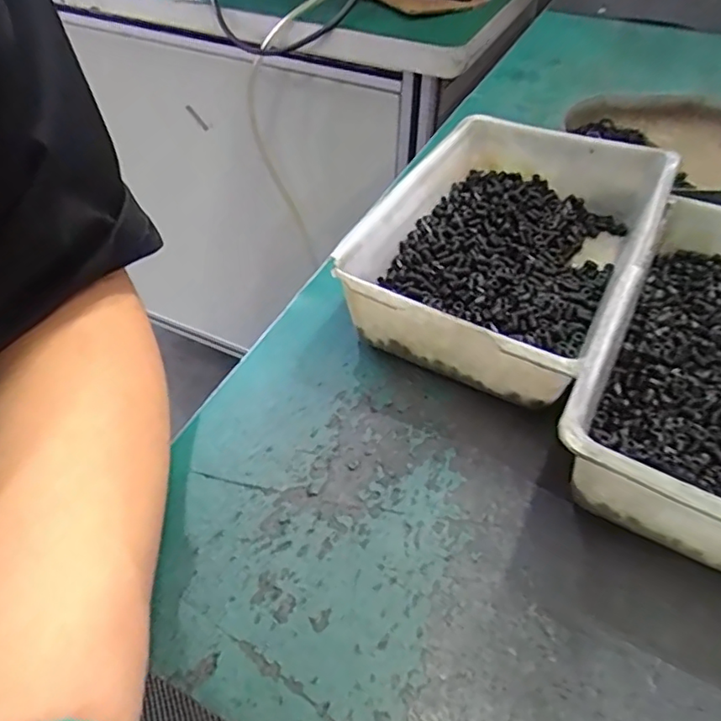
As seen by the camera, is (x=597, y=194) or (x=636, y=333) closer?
(x=636, y=333)

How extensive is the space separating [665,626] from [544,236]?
0.760 feet

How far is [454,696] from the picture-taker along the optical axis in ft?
0.689

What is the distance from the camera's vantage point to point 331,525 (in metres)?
0.256

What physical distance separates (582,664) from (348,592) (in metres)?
0.090

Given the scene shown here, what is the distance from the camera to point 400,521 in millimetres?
257

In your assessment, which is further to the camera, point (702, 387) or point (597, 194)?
point (597, 194)

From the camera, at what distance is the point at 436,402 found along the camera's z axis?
30.2cm

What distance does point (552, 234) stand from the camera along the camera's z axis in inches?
14.77

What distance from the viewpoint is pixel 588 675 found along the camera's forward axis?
213 mm

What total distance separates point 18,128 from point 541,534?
0.805ft

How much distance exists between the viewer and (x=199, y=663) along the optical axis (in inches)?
8.66

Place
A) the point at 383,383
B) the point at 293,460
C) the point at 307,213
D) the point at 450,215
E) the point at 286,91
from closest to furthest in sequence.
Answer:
the point at 293,460
the point at 383,383
the point at 450,215
the point at 286,91
the point at 307,213

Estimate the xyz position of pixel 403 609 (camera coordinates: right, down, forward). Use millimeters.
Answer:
(17, 97, 232)

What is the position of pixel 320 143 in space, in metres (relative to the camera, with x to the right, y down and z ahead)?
(-0.052, -0.284, 0.775)

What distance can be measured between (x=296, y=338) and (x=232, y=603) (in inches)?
5.72

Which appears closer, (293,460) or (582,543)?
(582,543)

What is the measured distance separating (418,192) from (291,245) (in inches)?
20.38

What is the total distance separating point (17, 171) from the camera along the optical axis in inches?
7.58

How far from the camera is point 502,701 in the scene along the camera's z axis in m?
0.209

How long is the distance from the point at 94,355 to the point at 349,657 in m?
0.154

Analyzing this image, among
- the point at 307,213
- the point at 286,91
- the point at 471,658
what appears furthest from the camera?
the point at 307,213

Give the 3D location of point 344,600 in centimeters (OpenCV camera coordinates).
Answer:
(-0.6, 9.5, 23.5)
